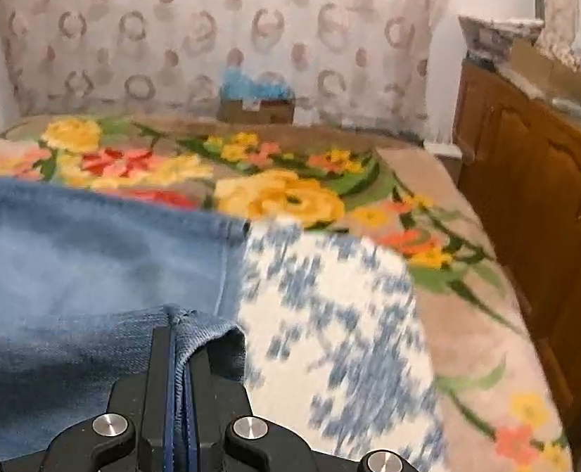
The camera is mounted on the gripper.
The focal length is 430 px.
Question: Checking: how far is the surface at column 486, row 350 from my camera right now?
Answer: 0.677 meters or so.

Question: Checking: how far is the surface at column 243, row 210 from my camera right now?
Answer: 0.976 meters or so.

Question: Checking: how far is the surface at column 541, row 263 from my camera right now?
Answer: 1.336 meters or so.

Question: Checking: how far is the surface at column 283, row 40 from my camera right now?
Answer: 1.869 meters or so.

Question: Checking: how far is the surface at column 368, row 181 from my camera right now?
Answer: 1.157 meters or so.

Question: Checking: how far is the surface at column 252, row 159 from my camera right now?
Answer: 1.202 meters or so.

